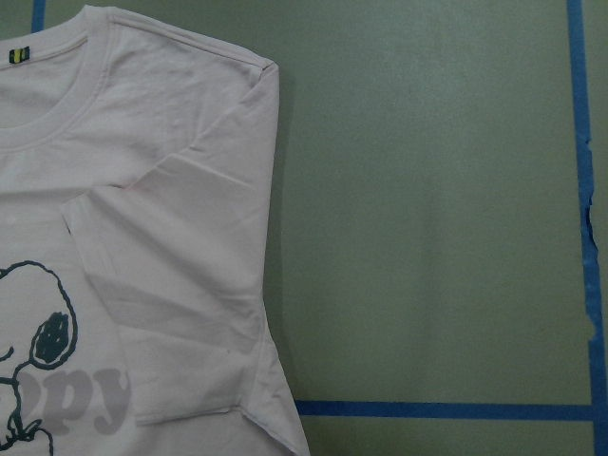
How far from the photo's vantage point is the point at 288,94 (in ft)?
1.04

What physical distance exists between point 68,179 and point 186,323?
141mm

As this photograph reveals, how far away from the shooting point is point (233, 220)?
310mm

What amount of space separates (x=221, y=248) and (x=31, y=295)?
144 millimetres

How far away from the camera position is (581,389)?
0.910 ft

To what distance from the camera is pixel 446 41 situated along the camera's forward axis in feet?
1.02

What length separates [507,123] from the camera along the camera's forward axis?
0.30m

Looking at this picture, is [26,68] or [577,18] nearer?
[577,18]

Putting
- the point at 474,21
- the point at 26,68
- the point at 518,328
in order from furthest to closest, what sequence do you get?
the point at 26,68 > the point at 474,21 > the point at 518,328

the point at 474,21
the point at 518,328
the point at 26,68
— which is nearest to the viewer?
the point at 518,328

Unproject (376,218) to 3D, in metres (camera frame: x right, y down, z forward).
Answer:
(0.049, -0.005, 0.302)

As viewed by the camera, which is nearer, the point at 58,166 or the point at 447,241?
the point at 447,241

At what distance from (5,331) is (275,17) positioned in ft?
0.99

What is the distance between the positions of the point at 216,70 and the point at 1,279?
220mm

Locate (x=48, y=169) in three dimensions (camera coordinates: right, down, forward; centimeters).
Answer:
(-19.1, -4.3, 32.8)

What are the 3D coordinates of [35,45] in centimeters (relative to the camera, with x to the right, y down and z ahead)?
(-20.9, -14.1, 33.9)

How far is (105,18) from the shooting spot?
1.099ft

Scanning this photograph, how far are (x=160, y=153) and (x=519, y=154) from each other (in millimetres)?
252

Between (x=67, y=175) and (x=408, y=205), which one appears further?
(x=67, y=175)

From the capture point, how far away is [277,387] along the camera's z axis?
28.5cm

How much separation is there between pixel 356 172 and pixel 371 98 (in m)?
0.05

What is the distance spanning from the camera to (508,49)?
0.30 meters

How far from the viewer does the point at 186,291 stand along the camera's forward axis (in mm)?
304
